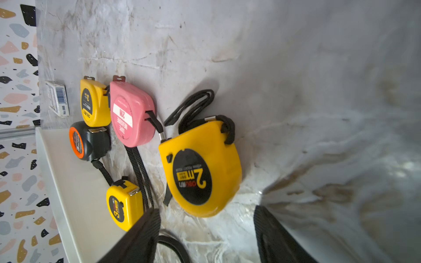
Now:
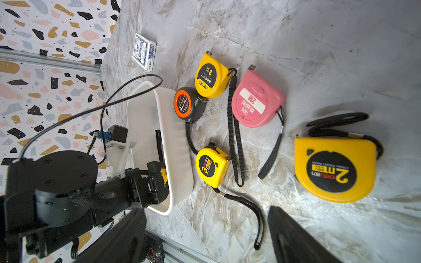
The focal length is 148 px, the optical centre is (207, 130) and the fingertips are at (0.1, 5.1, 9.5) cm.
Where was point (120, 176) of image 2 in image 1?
out of view
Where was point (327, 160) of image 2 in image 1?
[185, 163]
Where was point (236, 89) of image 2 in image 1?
[111, 107]
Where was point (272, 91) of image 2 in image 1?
[132, 97]
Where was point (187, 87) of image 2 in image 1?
[77, 122]
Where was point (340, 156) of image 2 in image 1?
[192, 153]
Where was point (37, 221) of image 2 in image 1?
out of view
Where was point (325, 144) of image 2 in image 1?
[178, 143]
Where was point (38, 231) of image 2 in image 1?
out of view
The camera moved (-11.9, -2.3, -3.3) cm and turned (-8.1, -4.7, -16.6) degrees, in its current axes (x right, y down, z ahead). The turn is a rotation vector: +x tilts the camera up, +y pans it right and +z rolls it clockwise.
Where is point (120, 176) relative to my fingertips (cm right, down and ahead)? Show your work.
Same point in image 1: out of view, so can't triangulate
Depth by eye ≈ 25.6 cm
Right of the camera ≈ -15.1 cm
Down from the camera ≈ 7.4 cm
Offset = (right, down, depth) − fingertips = (-15.1, 7.4, 25.6) − (0.1, 5.1, 9.5) = (-15.2, 2.3, 16.1) cm
Between the fingers? no
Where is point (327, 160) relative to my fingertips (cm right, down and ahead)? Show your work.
Same point in image 1: (185, 163)
Lens distortion: small
With the camera's turn undone = (185, 163) rotated by (8.1, 4.7, 16.6) degrees = (192, 136)
Parallax in x = 192 − 327 = -135 px
Pixels from centre = 192 − 207 = -15 px
Depth = (focal length × move right − pixels from centre × move ahead) / parallax = (148 × (-11.9) − (-15) × (-3.3)) / (-135) = (-1761.2 − 49.5) / (-135) = -1810.7 / (-135) = 13.4 cm
Right of the camera = (x − centre x) × depth / focal length = (327 − 207) × 13.4 / 148 = 10.9 cm
Down from the camera = (y − centre y) × depth / focal length = (160 − 130) × 13.4 / 148 = 2.7 cm
Offset = (right, down, depth) − fingertips = (10.9, 2.7, 13.4) − (0.1, 5.1, 9.5) = (10.8, -2.4, 3.9) cm
Between the fingers? no
